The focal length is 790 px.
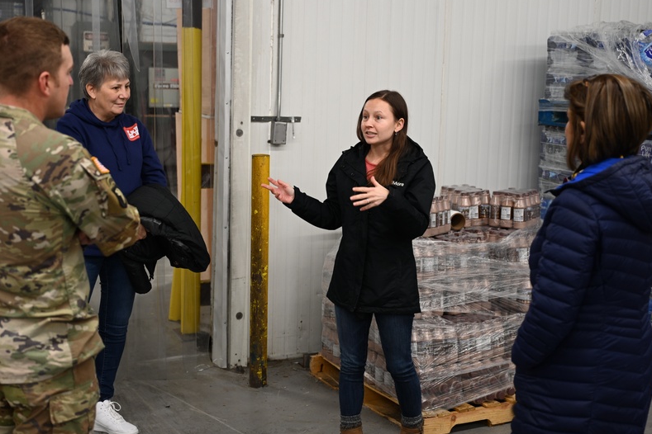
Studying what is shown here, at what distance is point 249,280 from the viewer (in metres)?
4.88

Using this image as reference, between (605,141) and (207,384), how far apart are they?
119 inches

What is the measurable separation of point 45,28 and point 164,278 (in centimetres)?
277

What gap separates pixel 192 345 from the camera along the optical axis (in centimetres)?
492

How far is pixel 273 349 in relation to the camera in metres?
5.08

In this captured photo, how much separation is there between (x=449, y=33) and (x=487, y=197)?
3.94 ft

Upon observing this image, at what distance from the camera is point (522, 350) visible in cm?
246

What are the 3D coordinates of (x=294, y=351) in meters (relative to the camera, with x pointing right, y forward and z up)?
(-0.20, 5.13, -0.87)

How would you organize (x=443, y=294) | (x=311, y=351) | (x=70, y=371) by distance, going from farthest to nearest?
1. (x=311, y=351)
2. (x=443, y=294)
3. (x=70, y=371)

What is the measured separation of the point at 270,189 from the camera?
3683 mm

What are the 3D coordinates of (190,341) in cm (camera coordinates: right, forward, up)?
(-84, 492, -77)

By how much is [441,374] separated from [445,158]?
180cm

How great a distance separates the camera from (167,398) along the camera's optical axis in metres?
4.45

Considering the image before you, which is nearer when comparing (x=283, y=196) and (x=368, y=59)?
(x=283, y=196)

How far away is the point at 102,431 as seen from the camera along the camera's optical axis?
3973mm

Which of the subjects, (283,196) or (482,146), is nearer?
(283,196)

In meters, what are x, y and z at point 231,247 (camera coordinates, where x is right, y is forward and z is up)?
(-0.57, 4.79, -0.18)

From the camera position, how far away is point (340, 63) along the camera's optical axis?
4.98 m

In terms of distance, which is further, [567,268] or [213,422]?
[213,422]

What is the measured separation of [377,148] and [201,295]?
187 cm

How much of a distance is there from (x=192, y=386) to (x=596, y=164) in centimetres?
299

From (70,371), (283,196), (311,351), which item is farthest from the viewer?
(311,351)

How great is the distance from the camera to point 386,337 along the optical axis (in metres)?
3.60
